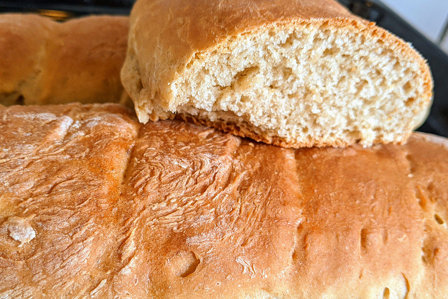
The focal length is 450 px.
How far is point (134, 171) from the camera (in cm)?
13.4
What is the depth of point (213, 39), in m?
0.129
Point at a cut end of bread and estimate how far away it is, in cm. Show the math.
Pixel: (304, 85)
Endpoints: (140, 92), (430, 83)
Span in pixels = sqrt((430 - 140)^2 + (92 - 83)^2) = 290 px
True span ≈ 9.3 cm
Depth = focal length * true span / span in pixels = 450 * 9.3 / 290 = 14.4 cm
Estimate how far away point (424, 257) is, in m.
0.134
